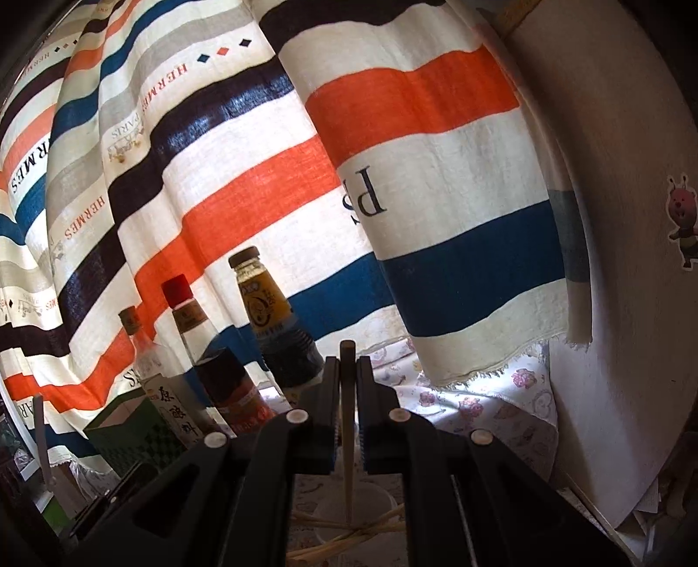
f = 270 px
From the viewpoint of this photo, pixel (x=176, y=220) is 280 mm away.
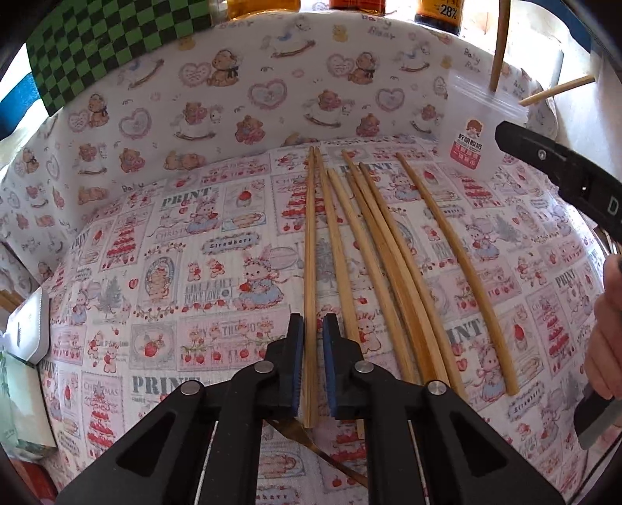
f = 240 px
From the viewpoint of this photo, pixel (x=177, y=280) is 150 mm away.
